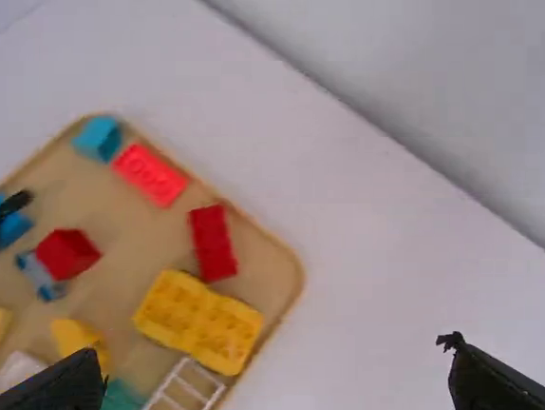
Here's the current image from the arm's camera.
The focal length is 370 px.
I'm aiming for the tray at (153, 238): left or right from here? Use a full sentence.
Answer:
To bring the tool in line with the tray at (153, 238), nudge it left.
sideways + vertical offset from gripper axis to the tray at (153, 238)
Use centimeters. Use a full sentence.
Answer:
The sideways and vertical offset from the gripper's axis to the tray at (153, 238) is 11.0 centimeters to the left and 7.9 centimeters down.
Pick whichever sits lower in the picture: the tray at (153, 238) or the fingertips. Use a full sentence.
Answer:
The fingertips are lower in the picture.
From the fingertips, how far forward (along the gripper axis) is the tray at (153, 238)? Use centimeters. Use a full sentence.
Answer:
Counting only the direction the gripper points, the tray at (153, 238) is ahead of the jaw tips by 22.6 centimeters.
